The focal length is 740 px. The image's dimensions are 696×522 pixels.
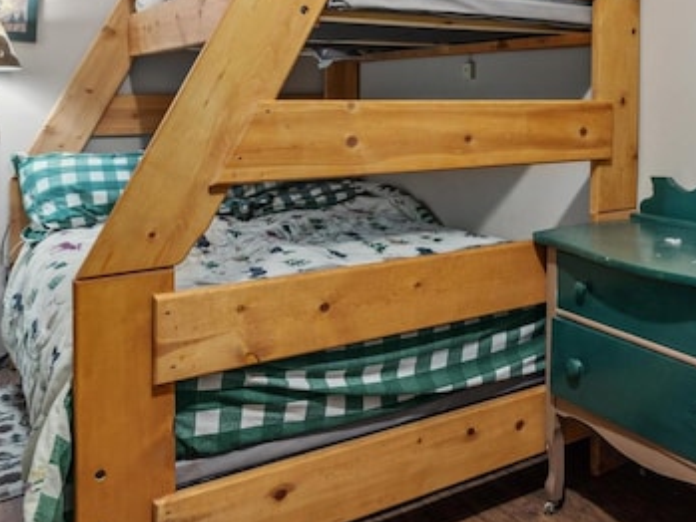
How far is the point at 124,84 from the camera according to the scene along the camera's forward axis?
11.2ft

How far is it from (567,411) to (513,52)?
4.56ft

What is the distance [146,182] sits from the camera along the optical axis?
58.4 inches

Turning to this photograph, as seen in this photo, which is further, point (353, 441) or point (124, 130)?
point (124, 130)

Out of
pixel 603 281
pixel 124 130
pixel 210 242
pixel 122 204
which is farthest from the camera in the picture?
pixel 124 130

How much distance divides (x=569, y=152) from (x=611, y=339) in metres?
0.54

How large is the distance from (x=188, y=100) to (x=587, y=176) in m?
1.47

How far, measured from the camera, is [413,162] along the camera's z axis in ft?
5.63

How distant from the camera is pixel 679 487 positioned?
6.88 feet

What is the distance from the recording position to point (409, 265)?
175cm

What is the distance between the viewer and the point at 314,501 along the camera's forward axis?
1701 millimetres

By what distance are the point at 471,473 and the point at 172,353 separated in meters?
0.82

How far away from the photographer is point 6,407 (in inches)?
115

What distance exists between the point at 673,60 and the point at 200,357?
1.50 m

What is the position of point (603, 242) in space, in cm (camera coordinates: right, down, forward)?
(64, -5, 181)

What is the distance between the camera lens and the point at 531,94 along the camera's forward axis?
2.60 meters

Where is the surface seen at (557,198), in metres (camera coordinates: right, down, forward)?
(0.75, -0.22, 2.58)

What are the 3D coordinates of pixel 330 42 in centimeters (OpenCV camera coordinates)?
(-6, -75, 249)

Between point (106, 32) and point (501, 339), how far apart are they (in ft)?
7.32

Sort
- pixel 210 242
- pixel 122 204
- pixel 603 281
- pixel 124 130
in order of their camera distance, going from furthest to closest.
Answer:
1. pixel 124 130
2. pixel 210 242
3. pixel 603 281
4. pixel 122 204

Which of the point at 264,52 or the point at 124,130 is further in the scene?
the point at 124,130

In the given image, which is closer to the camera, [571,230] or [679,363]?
[679,363]

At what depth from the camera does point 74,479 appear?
1.54 metres
